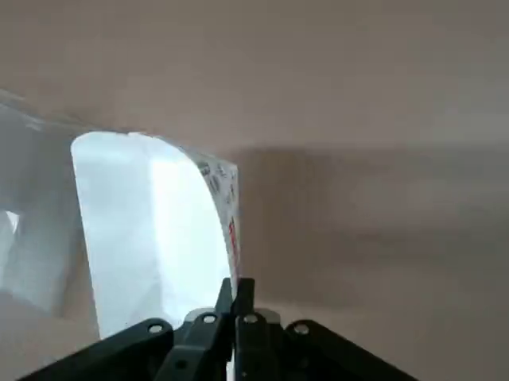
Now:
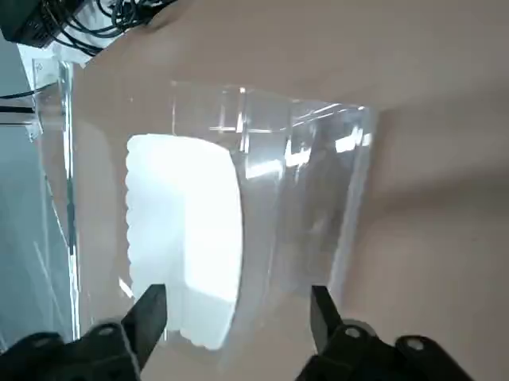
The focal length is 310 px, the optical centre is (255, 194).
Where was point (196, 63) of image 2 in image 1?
out of view
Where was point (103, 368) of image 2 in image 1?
on the gripper
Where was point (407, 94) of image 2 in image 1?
[107, 114]
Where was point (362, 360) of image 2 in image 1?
on the gripper
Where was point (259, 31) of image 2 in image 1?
out of view
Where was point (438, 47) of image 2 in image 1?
[134, 81]
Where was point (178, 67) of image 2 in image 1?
out of view
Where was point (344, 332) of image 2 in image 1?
on the gripper
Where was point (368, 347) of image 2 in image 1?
on the gripper
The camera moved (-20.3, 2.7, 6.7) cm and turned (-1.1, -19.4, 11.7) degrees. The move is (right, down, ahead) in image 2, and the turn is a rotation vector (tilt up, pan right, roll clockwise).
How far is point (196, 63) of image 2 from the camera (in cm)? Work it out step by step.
Match in image 1: out of view, so can't triangulate
Depth ≈ 40.1 cm
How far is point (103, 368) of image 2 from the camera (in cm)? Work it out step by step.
Match in image 1: it moves with the camera, so can't triangulate
Depth ≈ 7.7 cm
